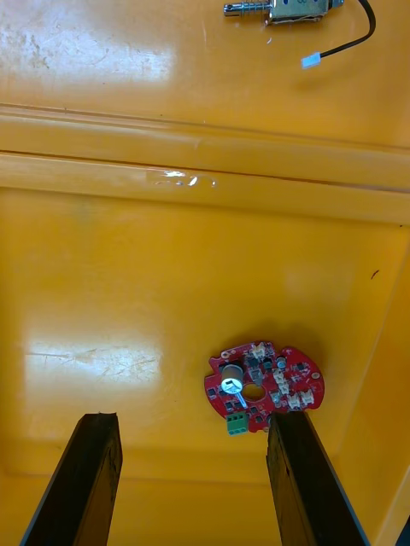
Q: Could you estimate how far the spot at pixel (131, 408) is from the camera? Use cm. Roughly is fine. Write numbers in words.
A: twenty-eight centimetres
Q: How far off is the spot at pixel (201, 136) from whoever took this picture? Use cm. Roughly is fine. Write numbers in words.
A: fifteen centimetres
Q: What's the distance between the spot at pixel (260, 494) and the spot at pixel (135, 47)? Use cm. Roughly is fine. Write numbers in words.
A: thirty-seven centimetres
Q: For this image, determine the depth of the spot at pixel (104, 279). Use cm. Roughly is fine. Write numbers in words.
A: twenty-three centimetres
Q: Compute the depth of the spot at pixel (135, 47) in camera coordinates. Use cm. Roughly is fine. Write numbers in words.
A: nineteen centimetres
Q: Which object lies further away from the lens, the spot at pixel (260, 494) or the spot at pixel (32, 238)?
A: the spot at pixel (260, 494)
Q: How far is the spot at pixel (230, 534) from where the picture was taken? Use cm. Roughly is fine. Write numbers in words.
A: twenty-eight centimetres
